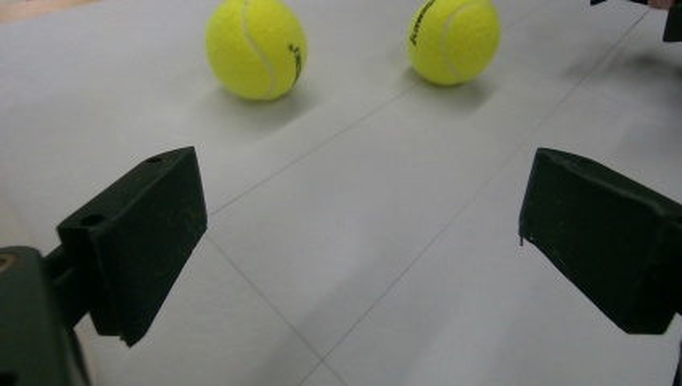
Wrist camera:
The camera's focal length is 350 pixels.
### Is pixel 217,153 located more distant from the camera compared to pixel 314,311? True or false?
True

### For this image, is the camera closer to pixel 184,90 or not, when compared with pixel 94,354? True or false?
False

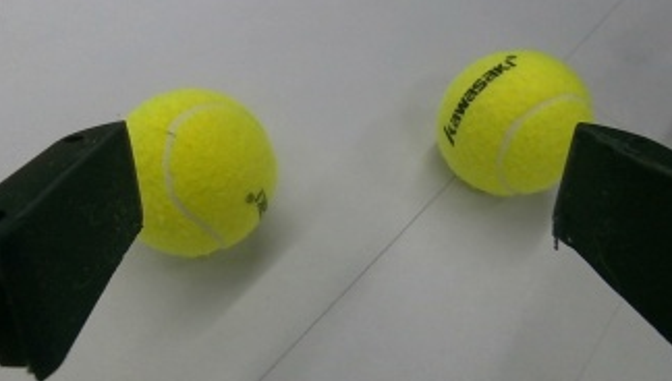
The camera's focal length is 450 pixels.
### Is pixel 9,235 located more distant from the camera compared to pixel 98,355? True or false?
False

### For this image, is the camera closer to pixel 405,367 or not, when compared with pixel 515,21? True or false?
True

